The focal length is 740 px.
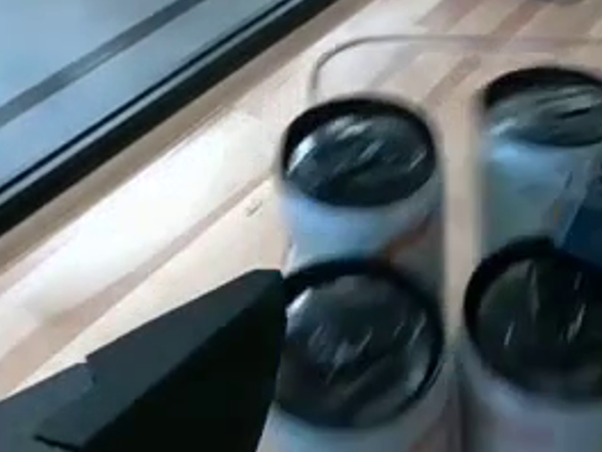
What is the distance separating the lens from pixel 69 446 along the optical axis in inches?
2.53

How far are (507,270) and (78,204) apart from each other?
0.360 meters

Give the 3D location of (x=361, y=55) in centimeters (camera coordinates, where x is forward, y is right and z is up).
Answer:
(54.3, 4.5, 12.6)

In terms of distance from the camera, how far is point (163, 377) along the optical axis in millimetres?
76

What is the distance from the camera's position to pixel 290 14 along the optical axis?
1.879ft

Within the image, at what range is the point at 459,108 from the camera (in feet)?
1.607

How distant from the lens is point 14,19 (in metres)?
2.484

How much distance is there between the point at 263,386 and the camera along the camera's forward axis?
0.101 metres

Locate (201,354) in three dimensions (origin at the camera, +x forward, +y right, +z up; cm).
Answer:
(8.3, -1.0, -1.3)

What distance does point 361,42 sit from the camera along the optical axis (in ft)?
1.826

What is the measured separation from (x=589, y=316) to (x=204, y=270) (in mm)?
291

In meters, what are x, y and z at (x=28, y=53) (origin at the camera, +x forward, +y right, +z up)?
(2.344, -0.786, 0.513)

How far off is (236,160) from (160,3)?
6.820ft

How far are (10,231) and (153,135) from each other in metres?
0.104

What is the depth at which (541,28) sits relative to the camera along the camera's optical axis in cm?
53.2

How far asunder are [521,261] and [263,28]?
0.417m

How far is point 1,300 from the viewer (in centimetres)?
45.1
